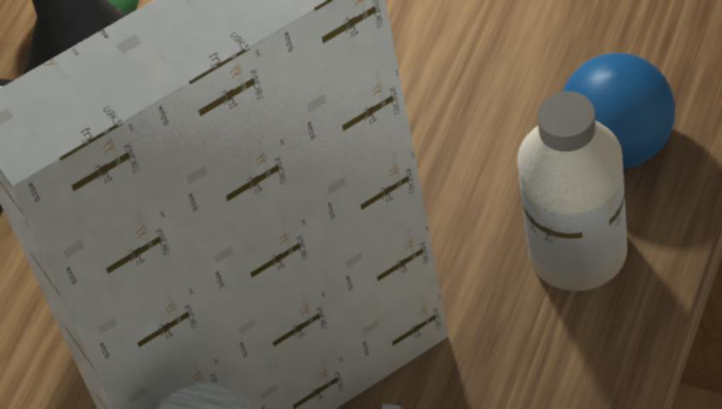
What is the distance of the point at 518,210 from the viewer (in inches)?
47.71

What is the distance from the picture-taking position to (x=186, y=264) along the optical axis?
984 millimetres

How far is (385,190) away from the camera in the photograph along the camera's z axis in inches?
40.82

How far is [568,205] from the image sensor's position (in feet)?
3.635

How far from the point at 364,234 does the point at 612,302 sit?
7.25 inches

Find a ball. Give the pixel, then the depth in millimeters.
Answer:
(627, 101), 1169 millimeters

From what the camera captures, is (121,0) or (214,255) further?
(121,0)

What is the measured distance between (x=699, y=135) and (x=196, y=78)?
423mm

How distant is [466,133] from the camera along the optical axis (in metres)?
1.249

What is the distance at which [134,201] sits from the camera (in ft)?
3.055

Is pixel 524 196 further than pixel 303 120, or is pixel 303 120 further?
pixel 524 196

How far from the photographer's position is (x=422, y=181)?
48.54 inches

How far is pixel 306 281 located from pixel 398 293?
7.5 cm

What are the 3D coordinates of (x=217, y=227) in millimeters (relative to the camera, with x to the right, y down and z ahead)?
(-67, 11, 979)

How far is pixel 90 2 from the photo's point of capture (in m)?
1.013

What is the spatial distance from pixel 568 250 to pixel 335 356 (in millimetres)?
142

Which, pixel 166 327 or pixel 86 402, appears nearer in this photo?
pixel 166 327

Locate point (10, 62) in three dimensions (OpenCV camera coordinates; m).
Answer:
(-0.223, -0.090, 1.330)
